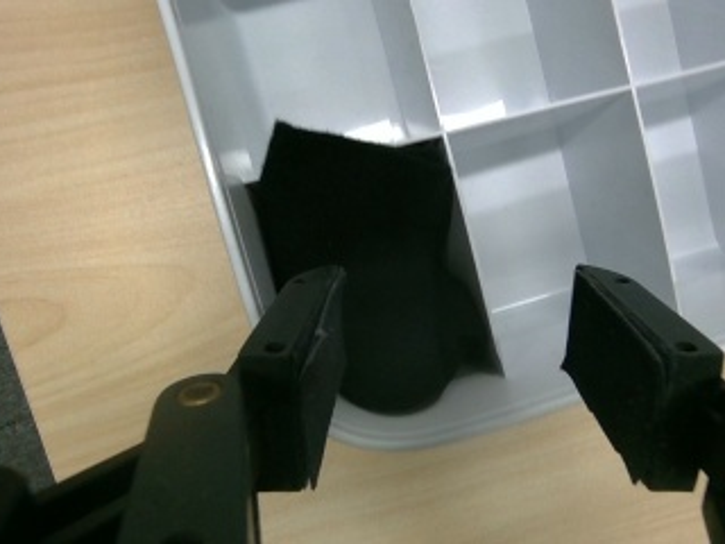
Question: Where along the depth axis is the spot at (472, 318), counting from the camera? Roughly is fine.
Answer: About 17 cm.

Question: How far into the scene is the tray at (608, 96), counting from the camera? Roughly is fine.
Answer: About 15 cm.

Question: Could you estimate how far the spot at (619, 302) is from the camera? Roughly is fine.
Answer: About 8 cm.

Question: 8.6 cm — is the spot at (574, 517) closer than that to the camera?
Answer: No.

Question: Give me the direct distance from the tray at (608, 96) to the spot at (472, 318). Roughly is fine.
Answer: About 9 cm.

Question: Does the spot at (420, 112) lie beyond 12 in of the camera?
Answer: No.

